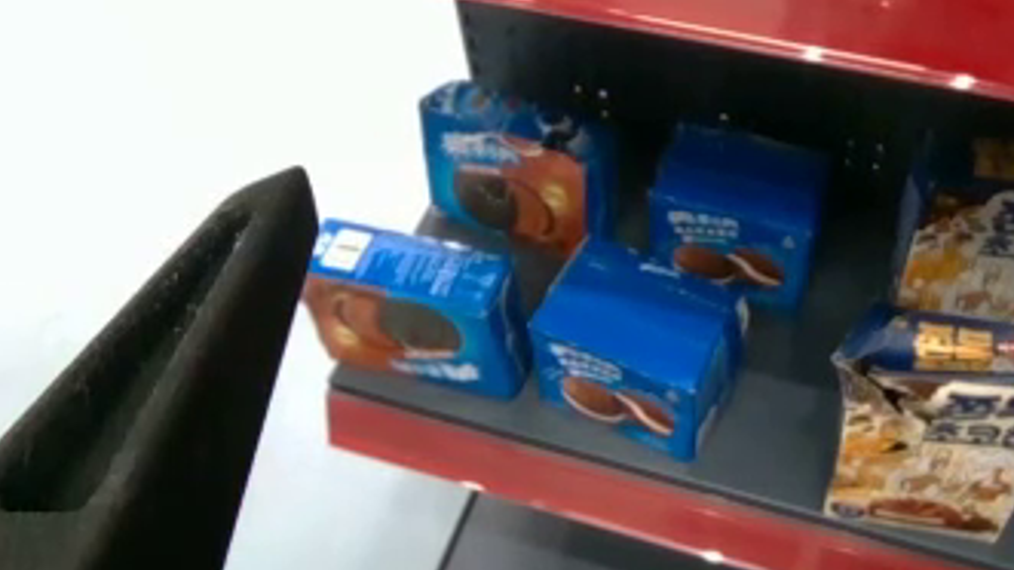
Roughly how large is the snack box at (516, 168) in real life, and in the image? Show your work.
Actual size ≈ 14.1 cm
Edge pixels: (425, 140), (612, 199)
Size in pixels = √((612 − 425)² + (199 − 140)²) = 196 px
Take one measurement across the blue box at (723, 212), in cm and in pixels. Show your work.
Actual size ≈ 10.8 cm
Edge pixels: (654, 195), (815, 235)
Size in pixels = √((815 − 654)² + (235 − 195)²) = 166 px
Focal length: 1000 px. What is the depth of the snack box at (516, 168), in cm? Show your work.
Depth = focal length × actual size ÷ size in pixels = 1000 × 14.1 ÷ 196 = 71.9 cm
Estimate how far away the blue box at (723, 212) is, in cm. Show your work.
Depth = focal length × actual size ÷ size in pixels = 1000 × 10.8 ÷ 166 = 65.1 cm
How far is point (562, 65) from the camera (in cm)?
76.8
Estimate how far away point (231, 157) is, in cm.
164.0
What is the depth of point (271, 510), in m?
1.216
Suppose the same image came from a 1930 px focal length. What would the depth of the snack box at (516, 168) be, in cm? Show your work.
Depth = focal length × actual size ÷ size in pixels = 1930 × 14.1 ÷ 196 = 138.8 cm
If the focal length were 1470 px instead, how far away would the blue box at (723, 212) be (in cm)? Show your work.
Depth = focal length × actual size ÷ size in pixels = 1470 × 10.8 ÷ 166 = 95.6 cm
